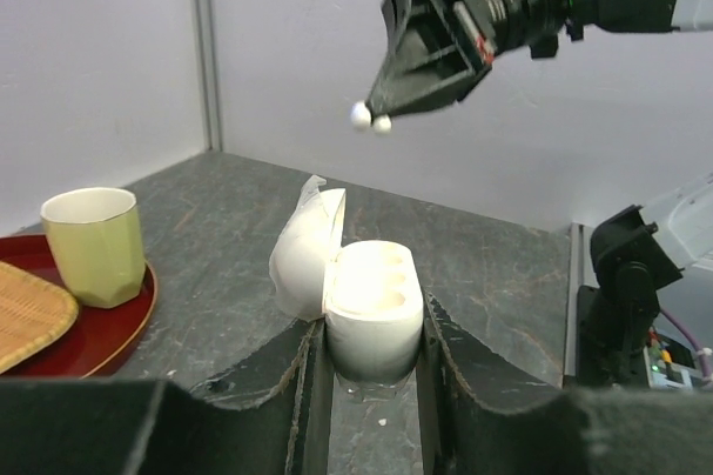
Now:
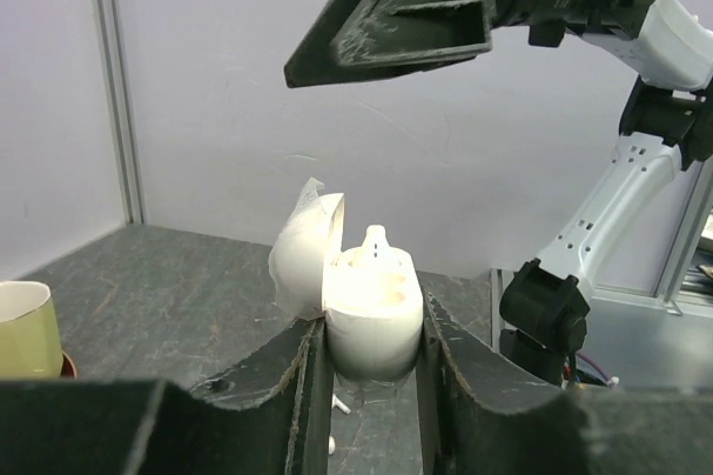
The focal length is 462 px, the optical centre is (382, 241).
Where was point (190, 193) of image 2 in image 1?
[268, 123]
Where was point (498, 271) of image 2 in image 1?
[580, 226]
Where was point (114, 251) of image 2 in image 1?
[194, 174]
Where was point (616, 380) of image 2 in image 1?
[708, 351]
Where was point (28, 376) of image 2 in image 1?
[114, 277]
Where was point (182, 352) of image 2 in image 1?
[253, 273]
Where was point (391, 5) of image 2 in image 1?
moved
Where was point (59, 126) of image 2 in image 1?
[148, 46]
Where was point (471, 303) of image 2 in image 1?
[548, 256]
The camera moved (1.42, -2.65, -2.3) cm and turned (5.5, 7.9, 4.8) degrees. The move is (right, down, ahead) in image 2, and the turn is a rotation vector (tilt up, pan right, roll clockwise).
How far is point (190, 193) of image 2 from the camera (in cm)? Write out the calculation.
Match in image 1: (268, 123)
Lens distortion: small
Without the rotation = (268, 123) rotated by (-5.5, -7.9, -4.8) degrees = (192, 178)
Disparity in y = 178 − 193 = -15 px
Pixels from centre = 178 − 241 = -63 px
Depth = (focal length × move down − pixels from centre × move ahead) ÷ disparity = (462 × (-2.65) − (-63) × (-2.3)) ÷ (-15) = (-1224.3 − 144.9) ÷ (-15) = -1369.2 ÷ (-15) = 91.3 cm
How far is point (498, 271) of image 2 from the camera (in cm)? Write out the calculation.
Match in image 1: (580, 226)
Lens distortion: small
Without the rotation = (580, 226) rotated by (-5.5, -7.9, -4.8) degrees = (508, 257)
Disparity in y = 257 − 271 = -14 px
Pixels from centre = 257 − 241 = 16 px
Depth = (focal length × move down − pixels from centre × move ahead) ÷ disparity = (462 × (-2.65) − 16 × (-2.3)) ÷ (-14) = (-1224.3 − (-36.8)) ÷ (-14) = -1187.5 ÷ (-14) = 84.8 cm
